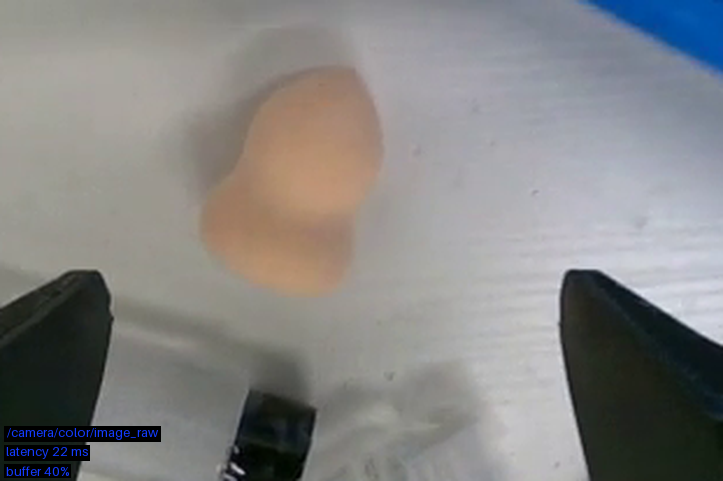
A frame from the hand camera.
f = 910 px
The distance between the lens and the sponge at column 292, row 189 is 20.7 cm.
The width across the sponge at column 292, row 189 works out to 3.2 cm.
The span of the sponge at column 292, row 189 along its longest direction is 5.7 cm.
